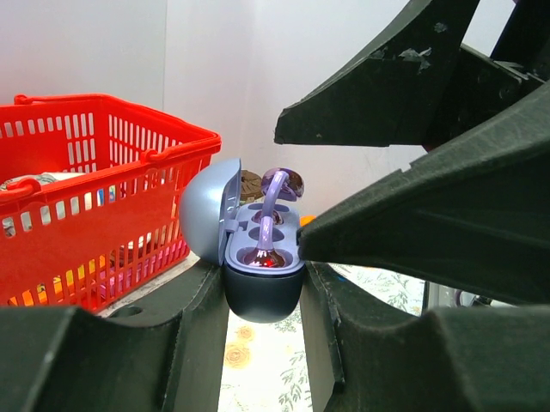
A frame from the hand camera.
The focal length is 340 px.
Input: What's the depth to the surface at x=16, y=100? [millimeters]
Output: 543 mm
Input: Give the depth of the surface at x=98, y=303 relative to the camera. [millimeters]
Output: 478 mm
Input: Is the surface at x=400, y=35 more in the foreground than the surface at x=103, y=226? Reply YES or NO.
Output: YES
